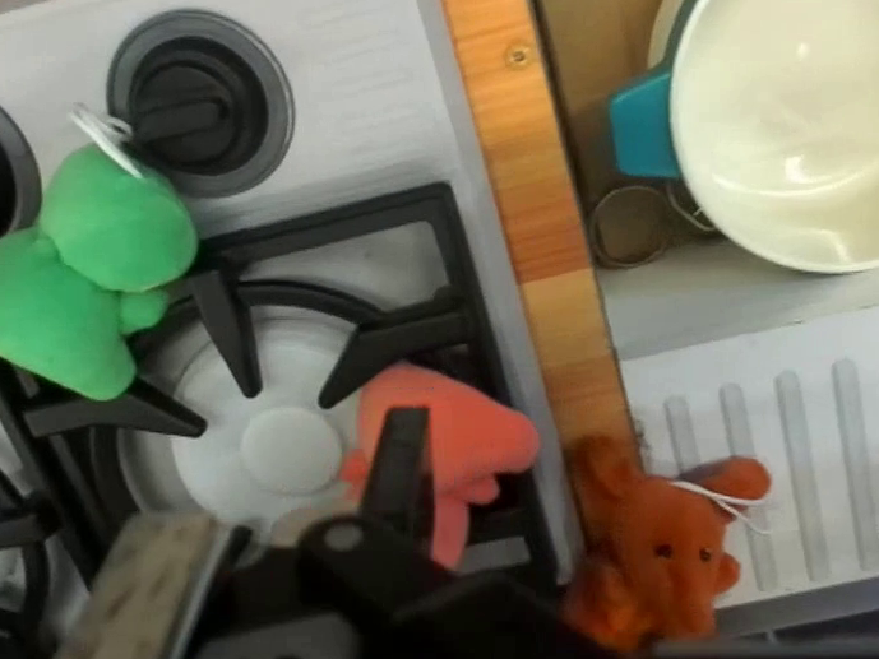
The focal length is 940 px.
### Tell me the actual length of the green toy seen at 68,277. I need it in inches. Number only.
2.3

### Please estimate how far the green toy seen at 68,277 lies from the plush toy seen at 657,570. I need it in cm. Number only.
18.1

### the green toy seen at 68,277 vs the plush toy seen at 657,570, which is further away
plush toy

